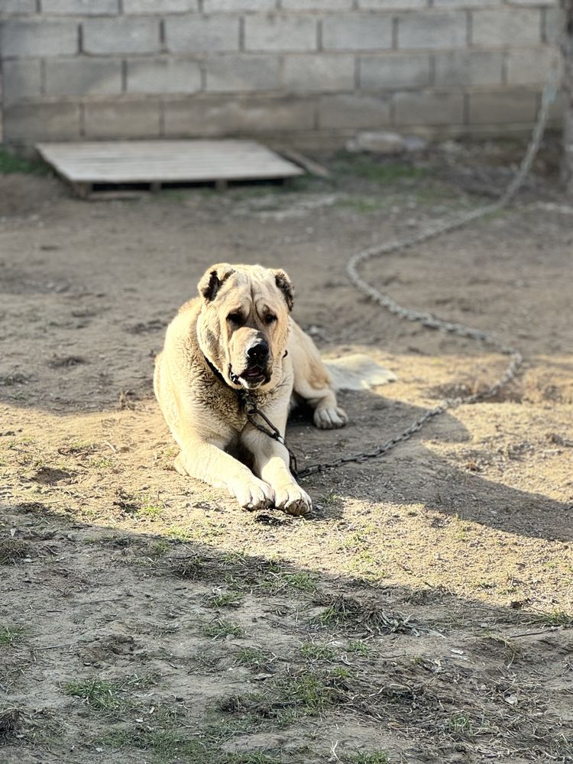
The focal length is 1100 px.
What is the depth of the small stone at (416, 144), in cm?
1285.2
